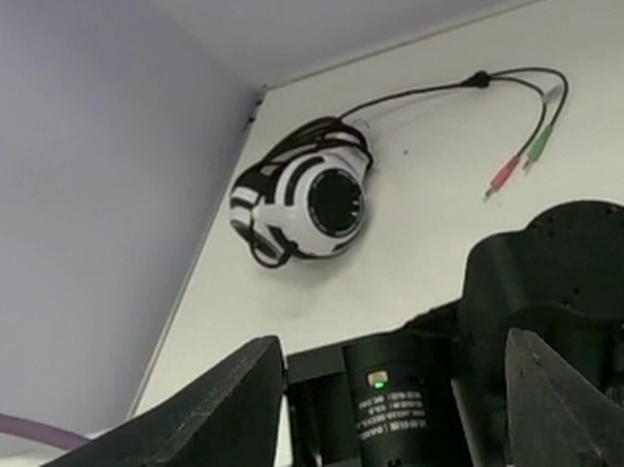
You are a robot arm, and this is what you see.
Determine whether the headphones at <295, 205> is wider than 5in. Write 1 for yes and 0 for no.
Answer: 1
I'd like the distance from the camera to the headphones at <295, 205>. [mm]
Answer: Approximately 714mm.
